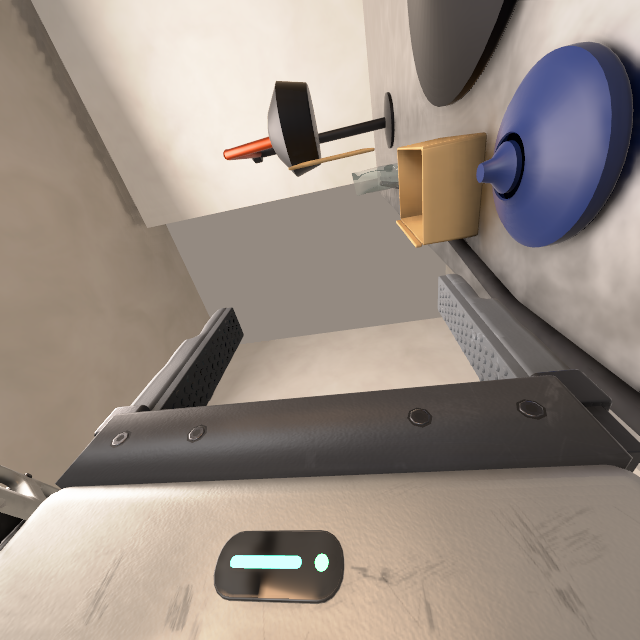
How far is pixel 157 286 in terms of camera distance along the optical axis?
2.321 m

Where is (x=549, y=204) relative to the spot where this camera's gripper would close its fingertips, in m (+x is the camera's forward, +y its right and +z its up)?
(0.016, 0.133, 0.064)

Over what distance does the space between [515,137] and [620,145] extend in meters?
0.102

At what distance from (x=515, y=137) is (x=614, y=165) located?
0.103m

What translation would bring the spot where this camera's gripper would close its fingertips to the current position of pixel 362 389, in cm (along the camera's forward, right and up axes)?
(187.2, 30.6, -51.8)

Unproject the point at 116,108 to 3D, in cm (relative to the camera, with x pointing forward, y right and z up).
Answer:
(176.6, -130.6, 135.7)

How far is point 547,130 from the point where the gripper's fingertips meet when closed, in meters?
0.160

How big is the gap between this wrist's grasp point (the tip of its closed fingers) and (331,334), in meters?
2.571

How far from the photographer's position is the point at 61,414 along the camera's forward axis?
1.481 meters

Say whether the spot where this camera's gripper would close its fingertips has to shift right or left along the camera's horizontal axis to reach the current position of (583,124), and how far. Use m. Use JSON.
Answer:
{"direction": "right", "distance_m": 0.127}

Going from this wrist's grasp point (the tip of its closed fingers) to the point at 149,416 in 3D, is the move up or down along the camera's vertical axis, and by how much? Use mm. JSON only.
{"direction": "down", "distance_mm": 32}

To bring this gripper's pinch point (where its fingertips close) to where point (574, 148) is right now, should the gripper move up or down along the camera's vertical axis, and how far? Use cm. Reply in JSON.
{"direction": "up", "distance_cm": 8.4}

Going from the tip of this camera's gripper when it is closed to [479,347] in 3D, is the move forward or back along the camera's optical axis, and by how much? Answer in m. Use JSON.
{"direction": "back", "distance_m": 0.055}

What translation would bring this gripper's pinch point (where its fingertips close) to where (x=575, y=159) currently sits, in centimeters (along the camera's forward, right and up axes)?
(-0.6, 12.9, 7.9)

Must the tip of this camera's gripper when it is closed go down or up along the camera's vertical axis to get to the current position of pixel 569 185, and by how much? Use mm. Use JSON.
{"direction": "up", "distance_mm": 68}

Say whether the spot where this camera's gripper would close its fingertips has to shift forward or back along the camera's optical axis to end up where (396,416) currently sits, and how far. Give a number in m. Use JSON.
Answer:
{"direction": "back", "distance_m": 0.095}

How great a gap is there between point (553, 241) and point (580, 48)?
0.321 ft

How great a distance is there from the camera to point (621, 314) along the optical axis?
152 millimetres

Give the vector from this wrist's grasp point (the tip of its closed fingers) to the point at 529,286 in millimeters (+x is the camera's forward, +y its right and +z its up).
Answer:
(78, 168, 21)

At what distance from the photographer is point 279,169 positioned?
1892 mm
